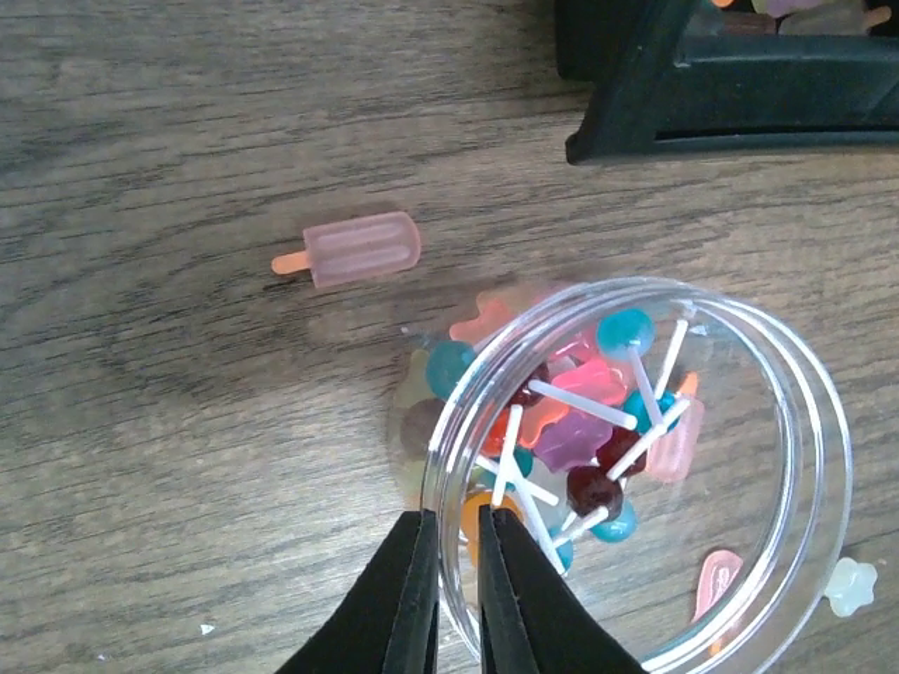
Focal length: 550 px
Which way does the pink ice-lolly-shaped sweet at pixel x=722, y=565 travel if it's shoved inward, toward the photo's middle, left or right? left
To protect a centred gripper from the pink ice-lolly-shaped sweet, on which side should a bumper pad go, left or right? right
